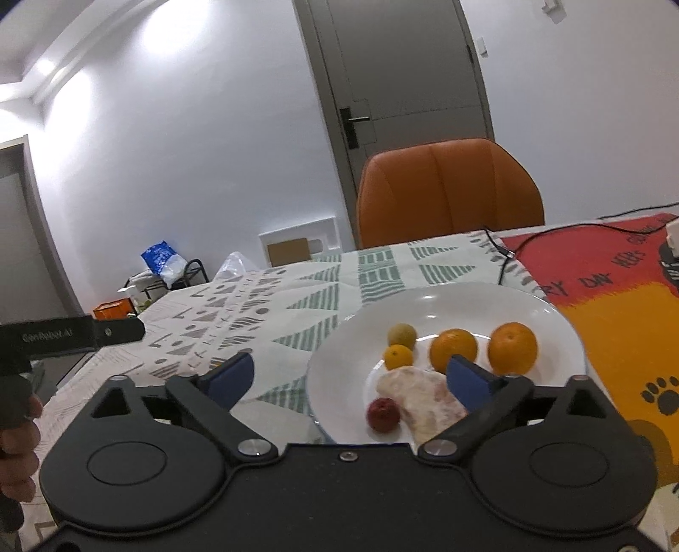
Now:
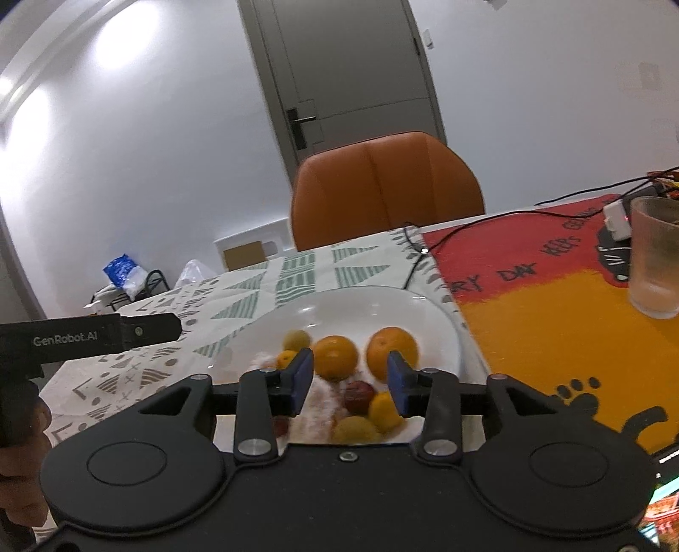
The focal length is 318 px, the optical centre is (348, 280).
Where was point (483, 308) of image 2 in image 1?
[573, 311]
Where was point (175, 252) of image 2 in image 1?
[216, 243]
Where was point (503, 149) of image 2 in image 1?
[557, 162]
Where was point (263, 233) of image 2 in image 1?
[309, 230]
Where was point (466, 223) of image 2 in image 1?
[538, 231]
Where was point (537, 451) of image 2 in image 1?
on the gripper
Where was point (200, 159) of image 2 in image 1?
[249, 152]
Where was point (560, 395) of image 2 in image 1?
[650, 391]
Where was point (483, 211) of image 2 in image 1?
[543, 221]
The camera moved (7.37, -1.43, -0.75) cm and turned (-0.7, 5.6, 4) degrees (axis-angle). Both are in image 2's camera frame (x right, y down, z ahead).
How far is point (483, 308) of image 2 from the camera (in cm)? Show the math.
In image 1: (573, 311)
Lens distortion: too large to triangulate
Estimated depth: about 29.9 cm
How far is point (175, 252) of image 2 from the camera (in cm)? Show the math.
In image 1: (216, 243)
Lens distortion: too large to triangulate
Estimated depth: about 178.2 cm
